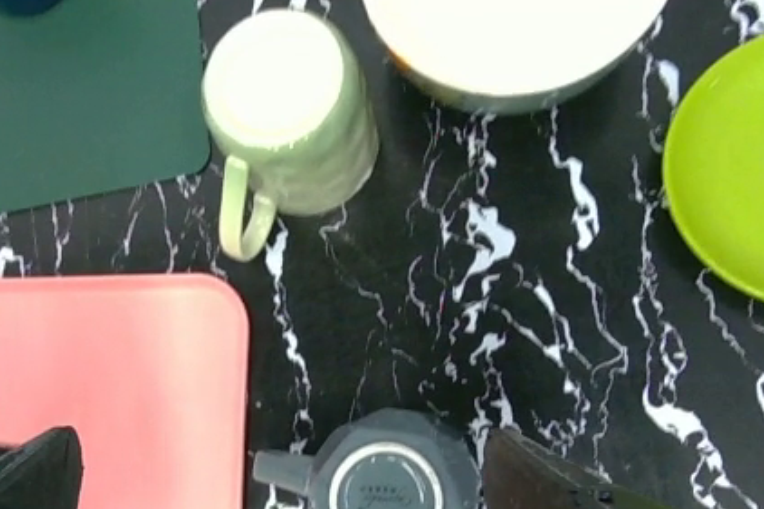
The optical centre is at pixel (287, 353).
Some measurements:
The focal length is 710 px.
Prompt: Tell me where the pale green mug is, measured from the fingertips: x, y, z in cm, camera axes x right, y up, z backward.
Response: [0.1, 14.3, -19.8]

